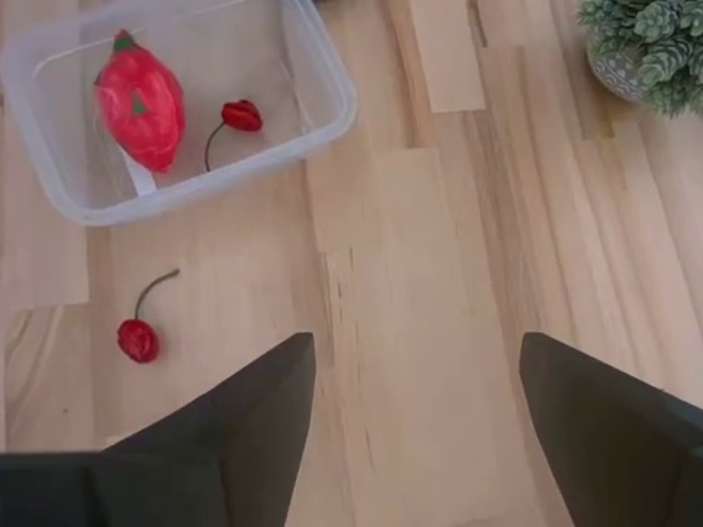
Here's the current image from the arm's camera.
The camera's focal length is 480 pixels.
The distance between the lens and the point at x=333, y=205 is 32 centimeters.
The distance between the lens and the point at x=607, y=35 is 29 centimeters.
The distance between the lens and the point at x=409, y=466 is 29 centimeters.
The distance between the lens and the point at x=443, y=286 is 31 centimeters.
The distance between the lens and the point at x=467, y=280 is 31 centimeters.
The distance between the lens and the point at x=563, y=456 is 8 centimeters.
